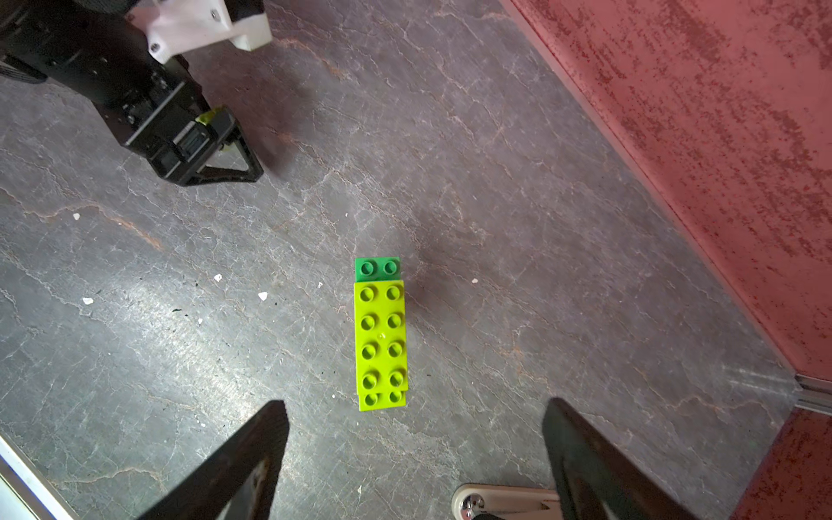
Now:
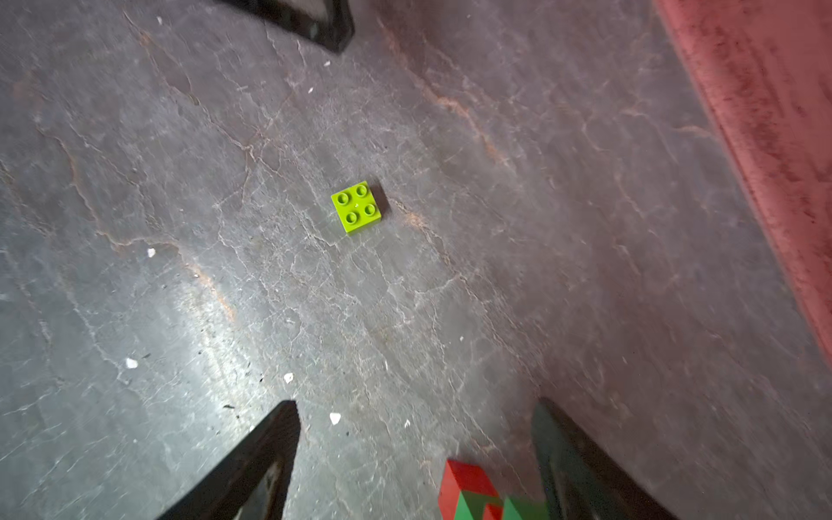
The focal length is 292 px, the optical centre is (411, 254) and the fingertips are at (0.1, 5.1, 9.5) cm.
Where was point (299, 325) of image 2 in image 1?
[215, 238]
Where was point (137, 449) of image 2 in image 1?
[113, 358]
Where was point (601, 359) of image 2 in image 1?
[457, 202]
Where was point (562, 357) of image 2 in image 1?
[427, 208]
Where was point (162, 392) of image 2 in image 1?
[120, 314]
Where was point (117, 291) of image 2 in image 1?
[58, 251]
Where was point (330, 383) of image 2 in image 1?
[252, 272]
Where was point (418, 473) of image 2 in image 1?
[337, 316]
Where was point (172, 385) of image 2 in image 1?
[126, 307]
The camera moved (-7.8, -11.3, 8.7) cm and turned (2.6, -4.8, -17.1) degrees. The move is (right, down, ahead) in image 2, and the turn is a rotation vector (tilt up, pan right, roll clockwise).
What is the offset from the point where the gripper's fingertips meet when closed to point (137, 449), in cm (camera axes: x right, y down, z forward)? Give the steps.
Same point in image 1: (113, 358)
Lens distortion: small
With the camera's turn undone = (113, 358) rotated by (-2.6, 4.8, 17.1) degrees = (139, 281)
Parallax in y = 281 − 449 = -168 px
Pixels from centre = 281 − 254 = 27 px
Depth = (focal length × move down − pixels from centre × move ahead) / parallax = (292 × (-11.3) − 27 × 8.7) / (-168) = (-3299.6 − 234.9) / (-168) = -3534.5 / (-168) = 21.0 cm
Right of the camera ≈ -19.8 cm
Down from the camera ≈ 13.1 cm
From the fingertips = (right, down, depth) − fingertips = (-19.8, 13.1, 21.0) − (0.1, 5.1, 9.5) = (-19.9, 8.0, 11.5) cm
Between the fingers? no
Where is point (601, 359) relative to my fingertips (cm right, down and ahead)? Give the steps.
Same point in image 1: (457, 202)
Lens distortion: small, but non-square pixels can throw off triangulation
Depth ≈ 27.4 cm
Right of the camera ≈ 17.8 cm
Down from the camera ≈ 9.2 cm
From the fingertips = (right, down, depth) − fingertips = (17.8, 9.2, 27.4) − (0.1, 5.1, 9.5) = (17.7, 4.1, 17.9) cm
Between the fingers? no
